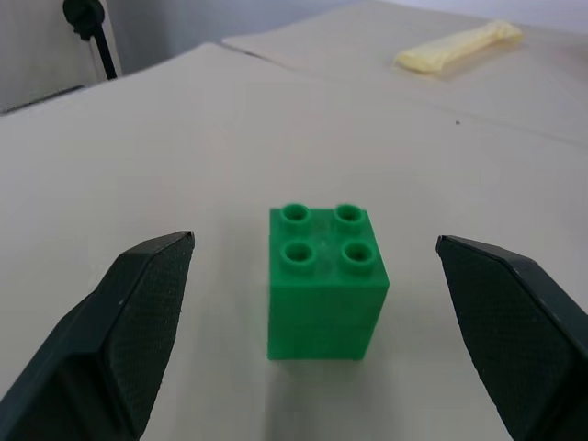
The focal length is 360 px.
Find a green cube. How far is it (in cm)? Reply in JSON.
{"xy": [323, 281], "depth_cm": 9.3}
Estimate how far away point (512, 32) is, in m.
0.413
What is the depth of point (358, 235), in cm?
10.1
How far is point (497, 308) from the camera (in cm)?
7.4
